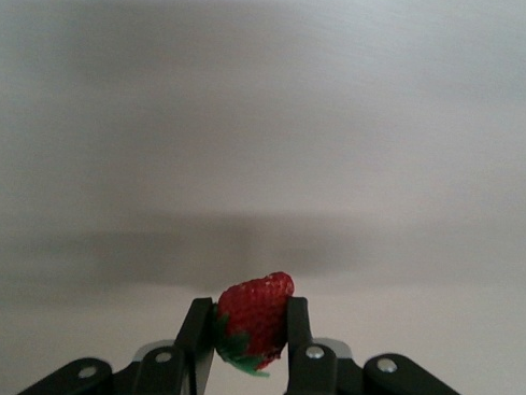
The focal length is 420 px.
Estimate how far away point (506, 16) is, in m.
0.161
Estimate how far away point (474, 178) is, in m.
0.185
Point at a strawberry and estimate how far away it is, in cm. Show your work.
Pixel: (251, 307)
Edges: (243, 370), (257, 279)
Size in pixels = sqrt((257 - 243)^2 + (370 - 279)^2) = 92 px
True size ≈ 3.1 cm
Distance from the camera = focal length * true size / size in pixels = 420 * 3.1 / 92 = 14.2 cm
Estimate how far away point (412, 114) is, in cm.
17.2
